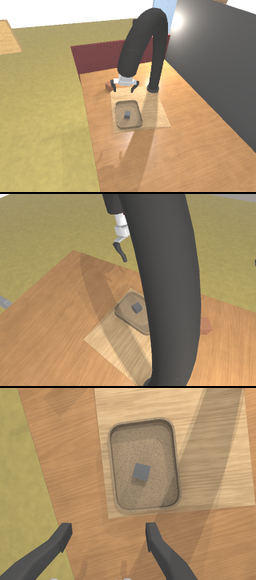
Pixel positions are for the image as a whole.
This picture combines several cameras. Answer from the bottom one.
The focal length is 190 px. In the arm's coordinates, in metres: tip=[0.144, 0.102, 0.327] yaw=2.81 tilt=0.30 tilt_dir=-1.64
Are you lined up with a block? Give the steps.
Block: pixel (141, 471)
Going straight down, the gripper lands at: (130, 498)
Error right in the image ~ 0.027 m
Error up in the image ~ 0.060 m
Image right, in the arm's axes = (cos(yaw), sin(yaw)) = (cos(2.81), sin(2.81)) = (-0.946, 0.326)
Image up, in the arm's axes = (-sin(yaw), cos(yaw)) = (-0.326, -0.946)
Move = error right * image right + error up * image up = 0.027 * (-0.946, 0.326) + 0.060 * (-0.326, -0.946) = (-0.045, -0.048) m
Goal = tip + move = (0.144, 0.102) + (-0.045, -0.048) = (0.099, 0.054) m
Distance to move = sqrt((-0.045)**2 + (-0.048)**2) = 0.066 m
Lined up (within 0.02 m)? 0.066 >= 0.02, so no
